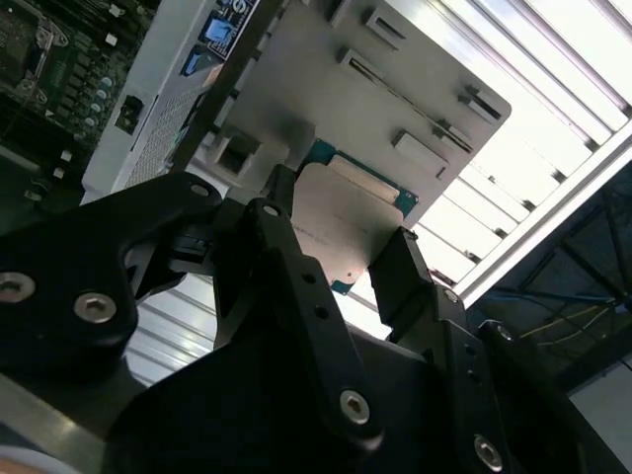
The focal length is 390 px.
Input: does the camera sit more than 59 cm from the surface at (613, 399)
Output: Yes.
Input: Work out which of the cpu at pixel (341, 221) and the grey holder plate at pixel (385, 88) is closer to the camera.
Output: The cpu.
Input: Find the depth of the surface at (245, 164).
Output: 34.5 cm.
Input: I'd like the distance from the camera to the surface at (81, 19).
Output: 31.3 cm.
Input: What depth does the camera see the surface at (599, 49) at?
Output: 34.2 cm.
